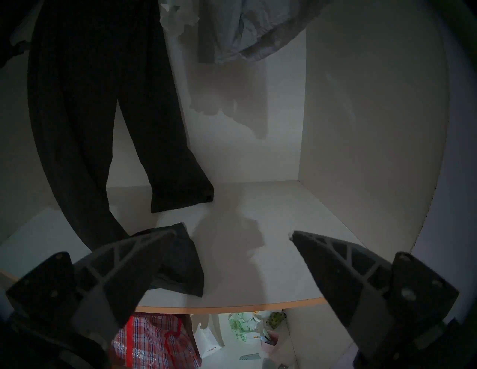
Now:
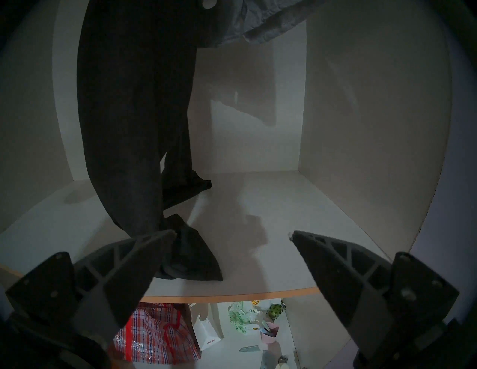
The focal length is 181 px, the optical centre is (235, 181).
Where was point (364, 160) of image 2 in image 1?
[360, 171]
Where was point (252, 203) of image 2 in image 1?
[251, 212]
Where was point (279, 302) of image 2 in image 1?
[280, 311]
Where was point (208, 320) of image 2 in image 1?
[209, 328]
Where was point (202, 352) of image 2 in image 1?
[202, 360]
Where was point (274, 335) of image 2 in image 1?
[275, 344]
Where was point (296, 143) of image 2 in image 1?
[295, 153]
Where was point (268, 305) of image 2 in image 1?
[269, 313]
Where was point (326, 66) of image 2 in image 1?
[323, 79]
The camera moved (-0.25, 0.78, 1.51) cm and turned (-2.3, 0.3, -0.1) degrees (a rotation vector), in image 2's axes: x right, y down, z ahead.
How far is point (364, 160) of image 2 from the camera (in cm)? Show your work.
Same point in image 1: (360, 171)
Lens distortion: too large to triangulate
Depth ≈ 35.2 cm
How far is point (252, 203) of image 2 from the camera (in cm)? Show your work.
Same point in image 1: (251, 212)
Lens distortion: small
Corrected for the turn = (251, 212) rotated by (2.3, -0.3, 0.1) degrees = (250, 205)
Disparity in x = 250 - 252 = -2 px, too small to triangulate
Depth ≈ 49.4 cm
